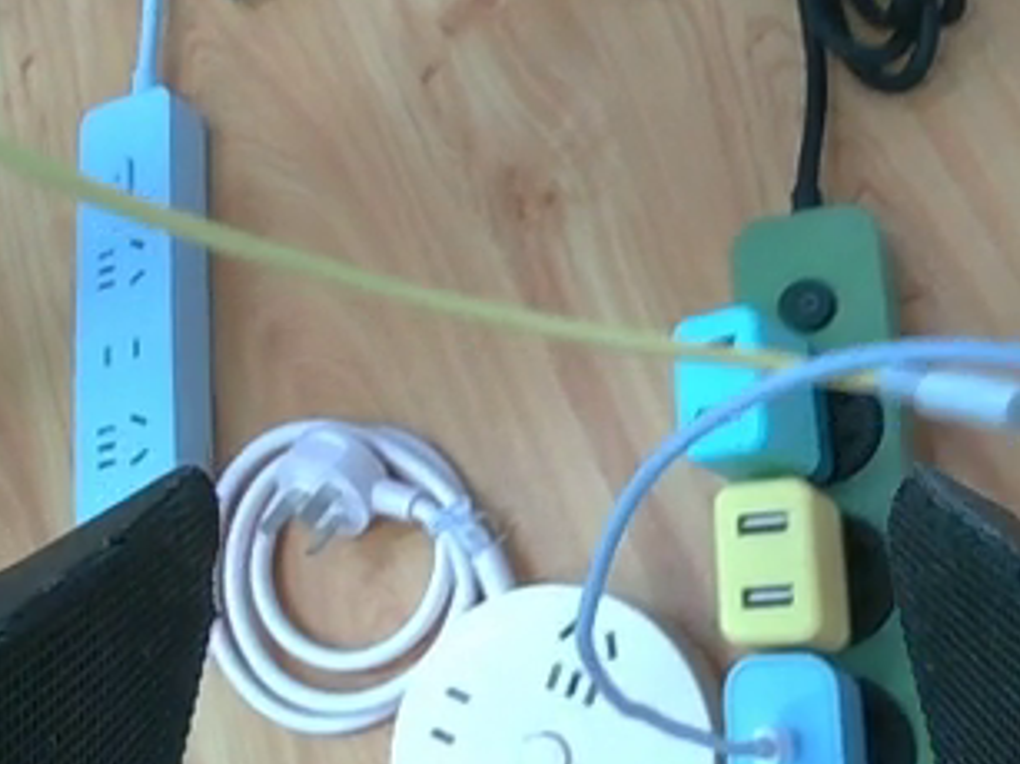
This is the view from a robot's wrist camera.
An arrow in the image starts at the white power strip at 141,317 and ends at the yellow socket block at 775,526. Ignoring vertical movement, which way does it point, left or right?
right
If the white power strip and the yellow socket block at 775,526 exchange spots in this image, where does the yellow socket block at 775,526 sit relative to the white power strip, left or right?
left
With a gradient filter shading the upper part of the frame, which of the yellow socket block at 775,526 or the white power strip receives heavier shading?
the white power strip
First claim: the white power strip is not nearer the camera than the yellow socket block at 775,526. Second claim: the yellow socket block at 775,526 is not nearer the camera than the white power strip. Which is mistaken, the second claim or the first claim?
the second claim
